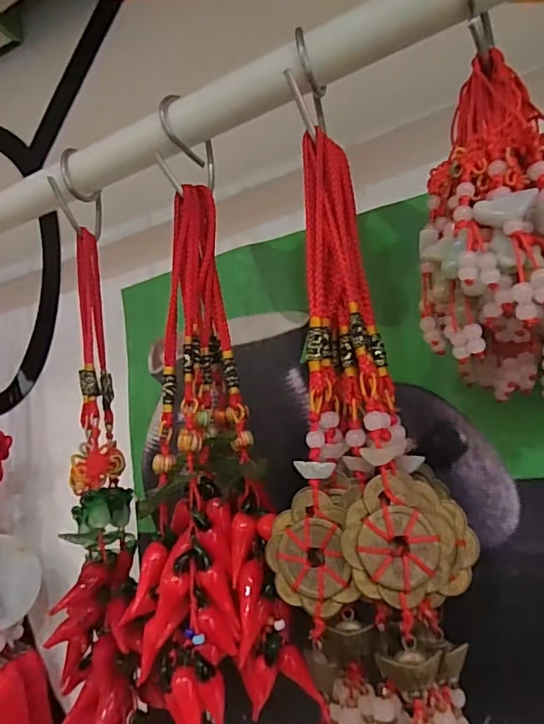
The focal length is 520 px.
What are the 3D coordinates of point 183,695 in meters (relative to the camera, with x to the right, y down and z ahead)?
(-0.030, 0.114, 0.178)

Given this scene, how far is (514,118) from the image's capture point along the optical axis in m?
0.15

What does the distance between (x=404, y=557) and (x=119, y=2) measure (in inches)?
14.56

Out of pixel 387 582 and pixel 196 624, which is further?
pixel 196 624

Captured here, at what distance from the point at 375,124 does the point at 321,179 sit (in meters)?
0.08

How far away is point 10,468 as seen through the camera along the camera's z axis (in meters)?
0.35

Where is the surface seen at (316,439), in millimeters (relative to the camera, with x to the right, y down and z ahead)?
(15, 26, 174)

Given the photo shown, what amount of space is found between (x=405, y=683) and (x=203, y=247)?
0.565 feet

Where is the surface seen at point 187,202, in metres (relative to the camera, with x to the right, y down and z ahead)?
(-0.036, -0.068, 0.224)

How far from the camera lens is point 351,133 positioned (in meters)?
0.25

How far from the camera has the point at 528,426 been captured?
209 millimetres

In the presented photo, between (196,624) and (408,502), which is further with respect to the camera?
(196,624)

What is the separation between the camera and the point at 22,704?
0.27m

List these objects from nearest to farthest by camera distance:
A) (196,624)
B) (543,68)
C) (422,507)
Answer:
(422,507)
(196,624)
(543,68)

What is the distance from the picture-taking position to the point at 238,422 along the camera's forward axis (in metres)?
0.21

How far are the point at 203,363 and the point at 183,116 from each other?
0.11 metres

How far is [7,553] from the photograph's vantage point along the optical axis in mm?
288

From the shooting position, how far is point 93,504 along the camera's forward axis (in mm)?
227

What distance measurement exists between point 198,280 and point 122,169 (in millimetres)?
82

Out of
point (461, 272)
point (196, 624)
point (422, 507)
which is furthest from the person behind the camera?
point (196, 624)

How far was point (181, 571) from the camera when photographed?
185 mm

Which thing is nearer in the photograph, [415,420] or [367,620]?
[367,620]

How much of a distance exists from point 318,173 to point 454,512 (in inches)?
5.06
